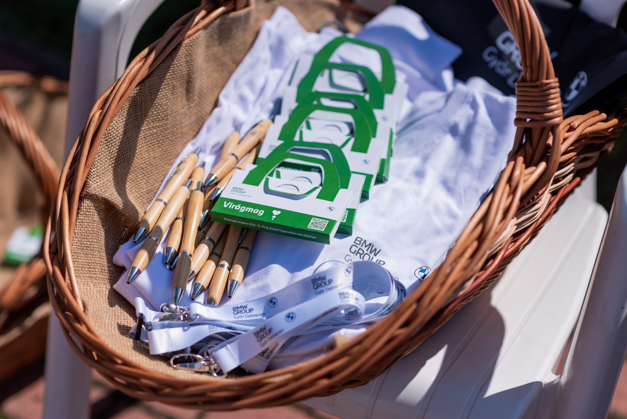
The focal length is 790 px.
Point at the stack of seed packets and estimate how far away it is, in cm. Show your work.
Location: (322, 145)
Edge pixels: (266, 230), (384, 49)
Size in the image = sqrt((384 - 266)^2 + (230 - 49)^2) = 216 px
True size: about 21.7 cm
Distance from the camera = focal length * true size / size in the image = 790 * 21.7 / 216 = 79.4 cm
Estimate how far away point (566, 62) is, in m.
0.918
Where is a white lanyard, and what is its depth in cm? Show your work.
Location: (256, 315)
Edge pixels: (149, 341), (402, 287)
Size in the image = sqrt((402 - 149)^2 + (341 - 287)^2) = 259 px
True size: about 22.2 cm
Distance from the camera = focal length * true size / size in the image = 790 * 22.2 / 259 = 67.7 cm
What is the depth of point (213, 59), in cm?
87.1
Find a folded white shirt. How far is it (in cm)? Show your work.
Location: (395, 207)
Edge pixels: (132, 301), (493, 88)
Size in the image = sqrt((493 - 132)^2 + (301 - 88)^2) = 419 px
True size: about 43.1 cm
Distance from the camera = focal length * true size / size in the image = 790 * 43.1 / 419 = 81.3 cm
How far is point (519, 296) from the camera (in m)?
0.816
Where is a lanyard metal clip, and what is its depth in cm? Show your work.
Location: (196, 363)
Edge pixels: (170, 358), (226, 374)
Size in the image = sqrt((226 - 170)^2 + (374 - 358)^2) = 58 px
True size: about 4.9 cm
Distance from the camera = focal length * true size / size in the image = 790 * 4.9 / 58 = 66.7 cm
